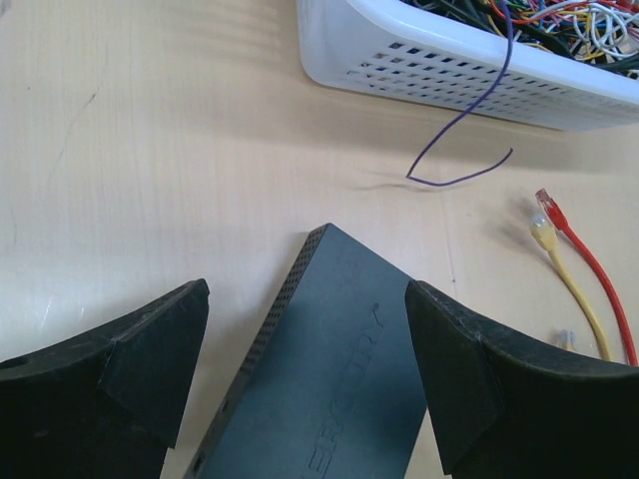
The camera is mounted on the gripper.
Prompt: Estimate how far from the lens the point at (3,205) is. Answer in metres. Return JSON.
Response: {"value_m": 0.169}

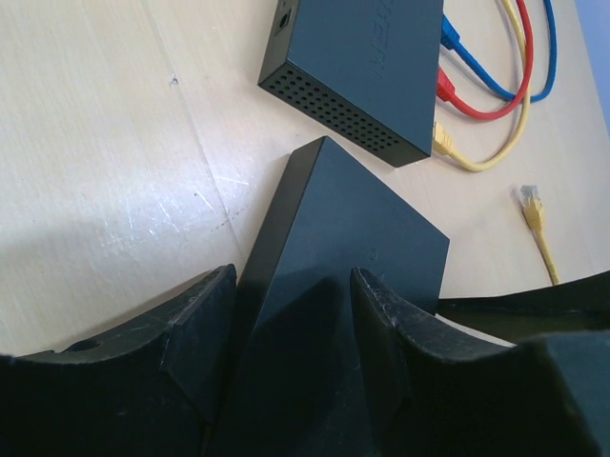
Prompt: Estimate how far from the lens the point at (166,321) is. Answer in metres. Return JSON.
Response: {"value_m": 0.090}

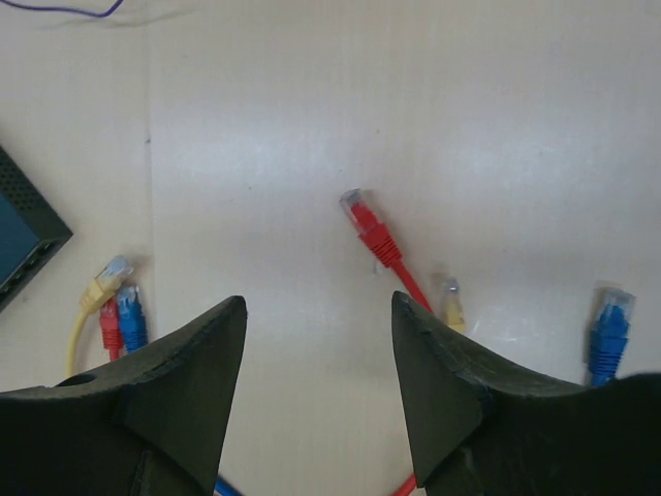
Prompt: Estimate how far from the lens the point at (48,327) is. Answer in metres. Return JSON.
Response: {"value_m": 0.273}

